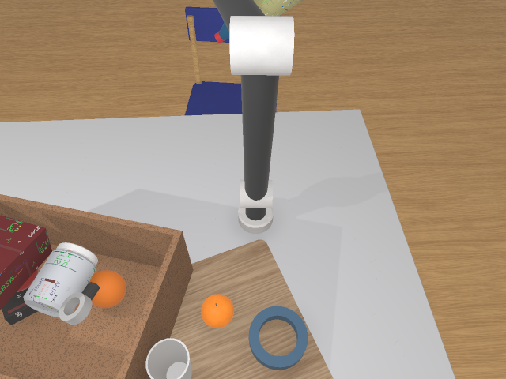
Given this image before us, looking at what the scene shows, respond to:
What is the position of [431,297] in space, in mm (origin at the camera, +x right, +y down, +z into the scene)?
(827, 501, 1716)

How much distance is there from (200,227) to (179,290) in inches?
7.22

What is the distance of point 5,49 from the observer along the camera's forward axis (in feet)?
9.505

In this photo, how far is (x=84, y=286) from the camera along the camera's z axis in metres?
0.698

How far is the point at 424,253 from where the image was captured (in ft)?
6.071

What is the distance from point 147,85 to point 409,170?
1.845 meters

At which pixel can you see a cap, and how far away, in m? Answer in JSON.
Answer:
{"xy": [91, 290], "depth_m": 0.687}

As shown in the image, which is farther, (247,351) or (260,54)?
(247,351)

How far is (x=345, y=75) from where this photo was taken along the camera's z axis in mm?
2727

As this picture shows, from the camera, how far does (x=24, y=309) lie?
0.705 metres

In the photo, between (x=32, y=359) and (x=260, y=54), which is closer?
(x=260, y=54)

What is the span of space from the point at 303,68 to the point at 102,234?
236.5cm

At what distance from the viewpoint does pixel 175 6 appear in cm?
331.8

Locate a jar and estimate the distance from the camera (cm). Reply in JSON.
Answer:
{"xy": [61, 278], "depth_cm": 66.0}

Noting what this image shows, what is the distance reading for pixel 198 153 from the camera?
1.033 meters

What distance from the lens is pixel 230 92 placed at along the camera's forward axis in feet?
6.167

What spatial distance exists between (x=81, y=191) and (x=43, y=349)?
386 mm

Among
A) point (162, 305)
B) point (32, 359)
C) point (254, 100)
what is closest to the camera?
point (254, 100)

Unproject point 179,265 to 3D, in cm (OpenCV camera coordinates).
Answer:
(-14.1, 14.6, 70.7)
